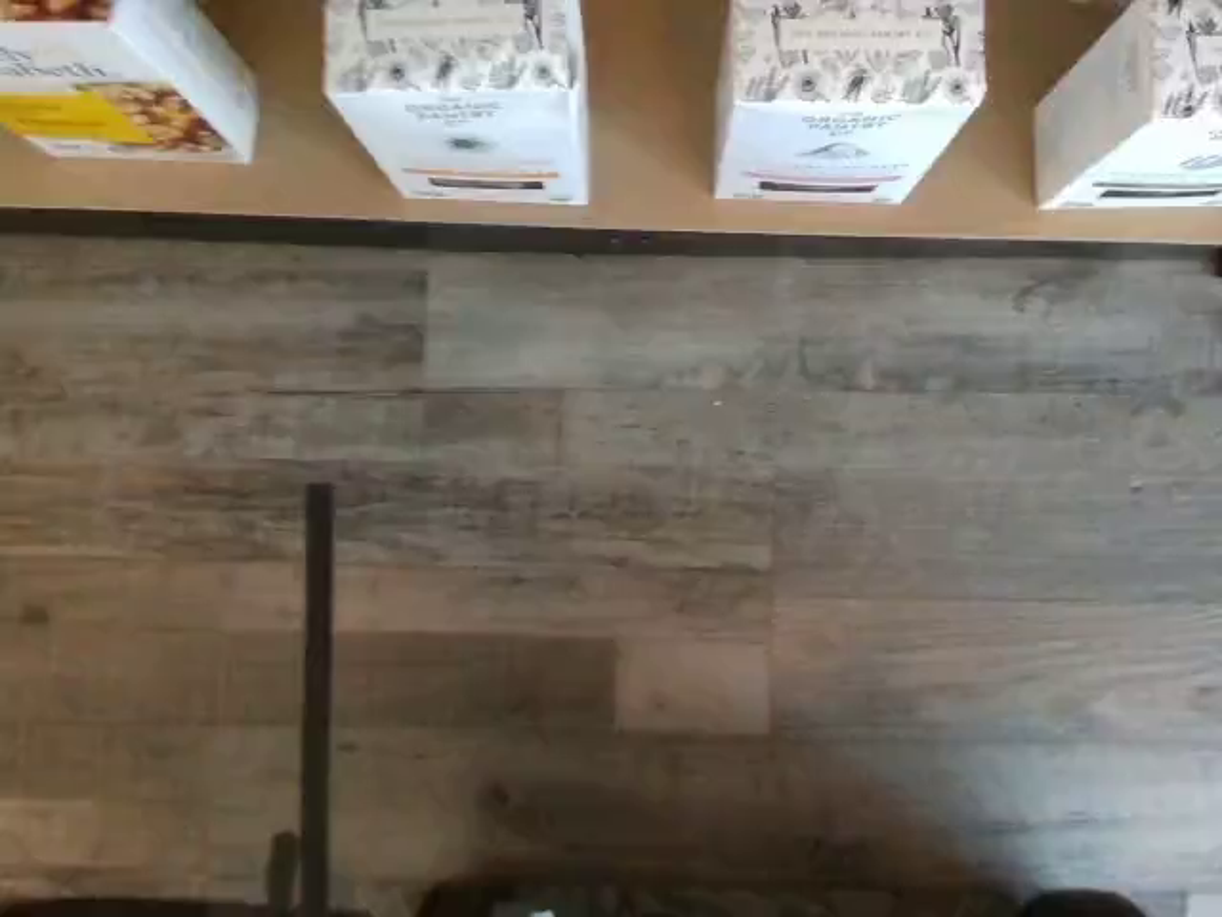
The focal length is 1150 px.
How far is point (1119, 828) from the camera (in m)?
0.786
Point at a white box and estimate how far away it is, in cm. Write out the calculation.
Pixel: (461, 94)
Edge pixels: (333, 102), (585, 102)
Apparent span = 585 - 333 = 252 px
Real span ~ 12.5 cm
Depth = focal length * real span / apparent span = 1150 * 12.5 / 252 = 57.0 cm
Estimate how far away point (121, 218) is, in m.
0.780
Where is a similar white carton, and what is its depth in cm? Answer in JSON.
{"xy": [104, 77], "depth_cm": 60.7}
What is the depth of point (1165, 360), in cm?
80.3
